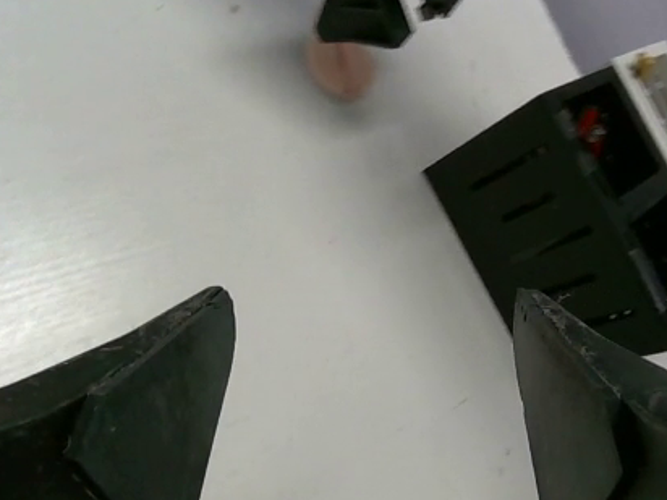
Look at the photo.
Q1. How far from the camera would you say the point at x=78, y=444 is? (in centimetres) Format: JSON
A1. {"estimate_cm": 8.3}

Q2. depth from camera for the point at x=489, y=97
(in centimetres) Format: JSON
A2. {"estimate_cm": 57.7}

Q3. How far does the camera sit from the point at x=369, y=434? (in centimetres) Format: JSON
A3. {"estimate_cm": 41.0}

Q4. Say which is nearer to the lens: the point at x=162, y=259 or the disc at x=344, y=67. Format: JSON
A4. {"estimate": "point at x=162, y=259"}

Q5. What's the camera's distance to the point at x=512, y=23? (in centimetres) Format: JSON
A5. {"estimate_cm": 63.3}

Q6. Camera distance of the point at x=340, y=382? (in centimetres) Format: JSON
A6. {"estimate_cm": 41.0}

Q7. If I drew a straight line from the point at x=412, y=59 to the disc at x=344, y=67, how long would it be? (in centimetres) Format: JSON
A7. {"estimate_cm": 8.8}

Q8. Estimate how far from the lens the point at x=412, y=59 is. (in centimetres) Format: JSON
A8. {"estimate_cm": 53.8}

